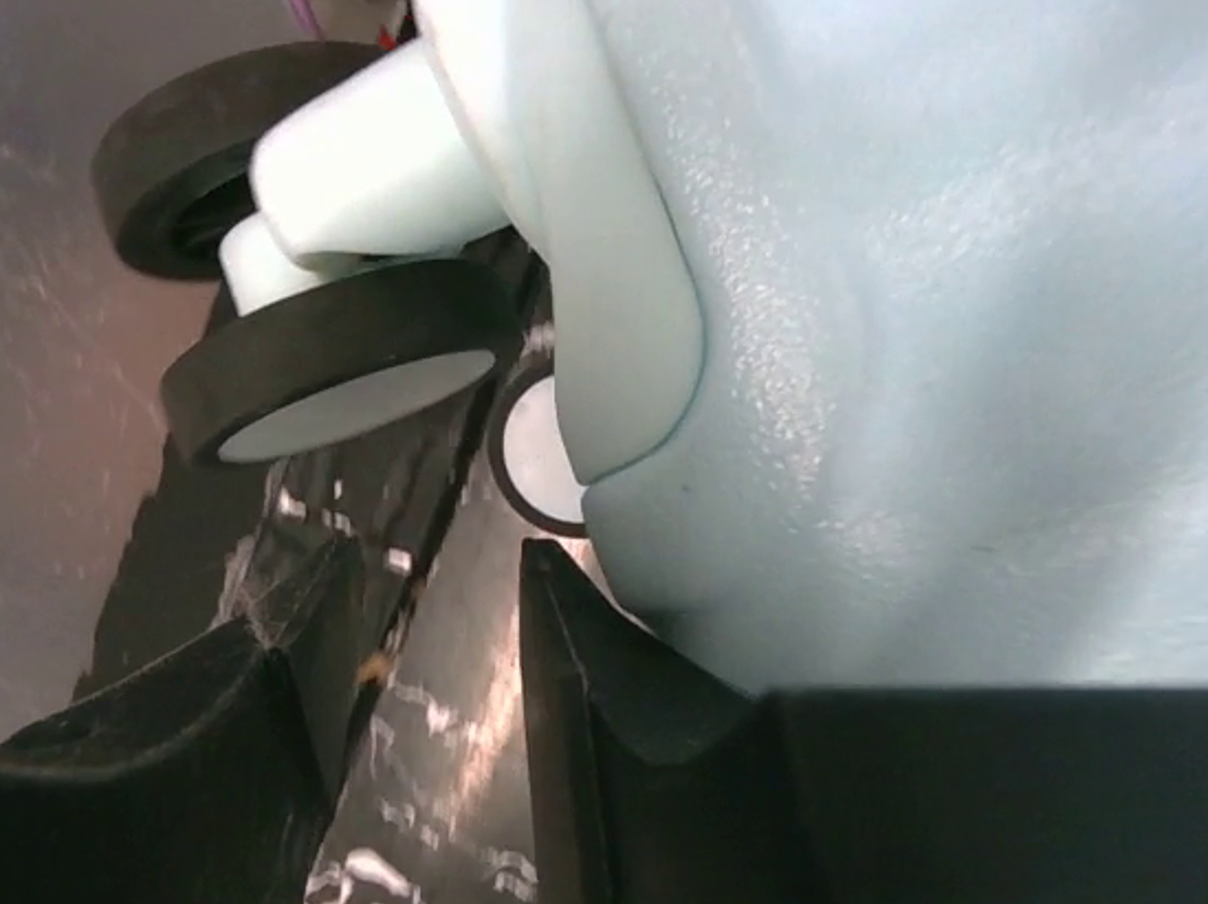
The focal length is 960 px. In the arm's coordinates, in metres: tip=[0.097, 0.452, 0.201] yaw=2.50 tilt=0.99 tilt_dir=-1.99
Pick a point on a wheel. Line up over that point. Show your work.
Wheel: pixel (324, 366)
Going straight down, the gripper lands at: (631, 541)
Offset right in the picture ≈ -0.003 m
Offset up in the picture ≈ 0.025 m
Picture right, in the arm's axes = (cos(yaw), sin(yaw)) = (cos(2.50), sin(2.50)) = (-0.801, 0.598)
Picture up, in the arm's axes = (-sin(yaw), cos(yaw)) = (-0.598, -0.801)
Move = offset right × picture right + offset up × picture up = -0.003 × (-0.801, 0.598) + 0.025 × (-0.598, -0.801) = (-0.013, -0.022) m
Target = tip + move = (0.097, 0.452) + (-0.013, -0.022) = (0.084, 0.430) m
Length of the move = √((-0.013)² + (-0.022)²) = 0.026 m
Lined up before moving (within 0.02 m)? 0.026 ≥ 0.02, so no
